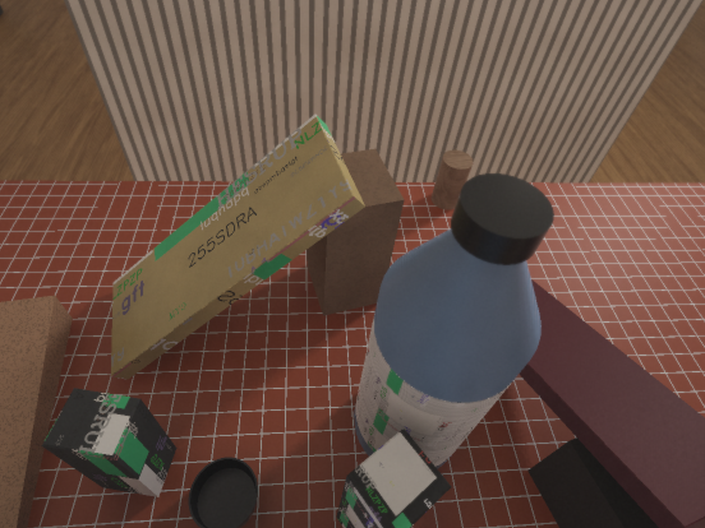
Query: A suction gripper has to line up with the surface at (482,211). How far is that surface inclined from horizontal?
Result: About 0 deg
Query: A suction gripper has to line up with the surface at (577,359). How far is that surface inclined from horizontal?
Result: About 19 deg
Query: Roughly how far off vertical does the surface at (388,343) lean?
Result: About 1 deg
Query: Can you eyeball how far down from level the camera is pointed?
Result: About 52 deg
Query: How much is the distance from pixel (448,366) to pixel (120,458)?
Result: About 15 cm
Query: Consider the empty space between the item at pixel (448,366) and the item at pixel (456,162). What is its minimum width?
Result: About 17 cm
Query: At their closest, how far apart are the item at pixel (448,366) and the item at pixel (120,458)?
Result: About 11 cm
